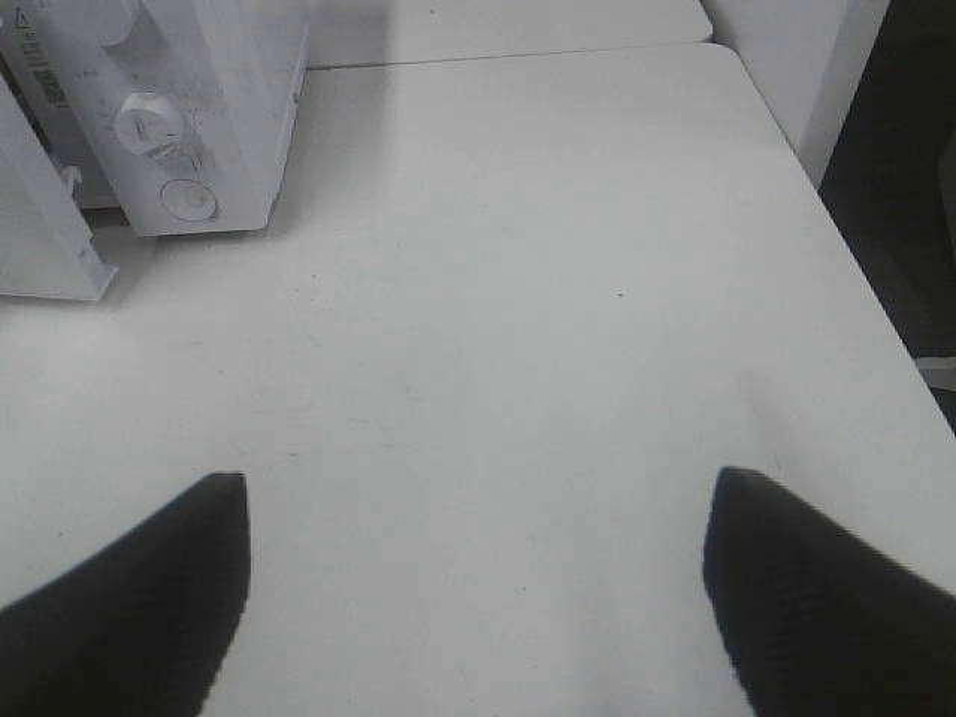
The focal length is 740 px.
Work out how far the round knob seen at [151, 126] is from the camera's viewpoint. 44.4 cm.
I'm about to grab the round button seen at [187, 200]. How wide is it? 3.5 cm.
